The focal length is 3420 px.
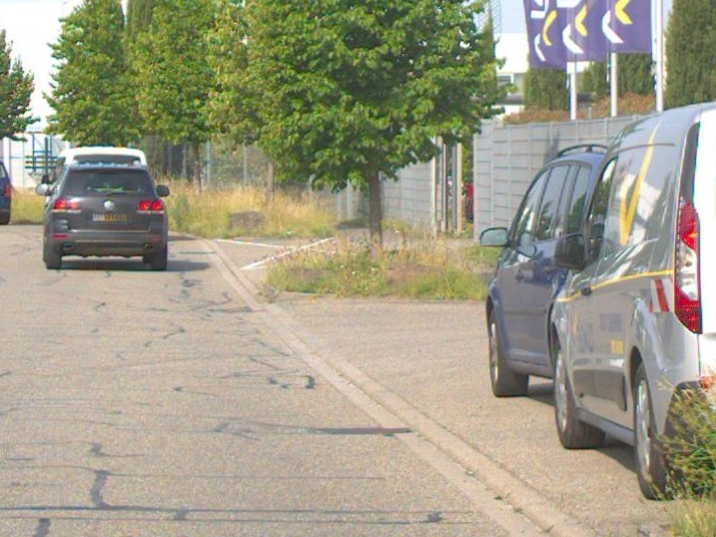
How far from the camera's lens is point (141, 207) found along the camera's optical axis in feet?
172

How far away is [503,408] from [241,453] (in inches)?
133

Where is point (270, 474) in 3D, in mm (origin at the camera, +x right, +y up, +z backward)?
(-447, -1045, -17494)

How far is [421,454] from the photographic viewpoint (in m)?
19.2

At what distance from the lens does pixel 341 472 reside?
17.8 m

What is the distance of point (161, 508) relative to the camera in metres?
15.6

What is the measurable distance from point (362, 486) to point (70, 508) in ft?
6.50

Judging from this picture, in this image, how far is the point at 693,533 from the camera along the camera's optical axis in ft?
41.5

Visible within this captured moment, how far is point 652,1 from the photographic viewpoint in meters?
43.4

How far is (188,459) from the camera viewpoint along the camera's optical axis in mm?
18442

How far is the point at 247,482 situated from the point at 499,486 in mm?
1257

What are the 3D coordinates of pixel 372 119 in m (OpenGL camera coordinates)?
(0.18, 1.81, -41.99)

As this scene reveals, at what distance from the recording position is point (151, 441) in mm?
19562

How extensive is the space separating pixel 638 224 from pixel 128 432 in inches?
185

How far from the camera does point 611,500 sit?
51.6ft

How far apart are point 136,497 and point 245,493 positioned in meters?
0.63

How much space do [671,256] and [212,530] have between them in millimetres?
2407

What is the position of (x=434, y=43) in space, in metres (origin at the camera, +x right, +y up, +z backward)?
(0.95, 2.76, -42.40)
